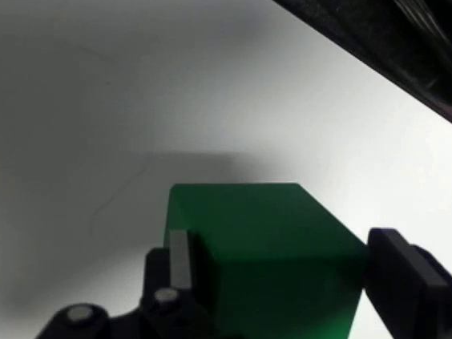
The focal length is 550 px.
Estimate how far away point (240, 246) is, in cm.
15.9
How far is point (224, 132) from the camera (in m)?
0.251
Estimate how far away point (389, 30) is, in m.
1.085
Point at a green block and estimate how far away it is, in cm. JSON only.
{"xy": [280, 256], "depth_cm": 15.5}
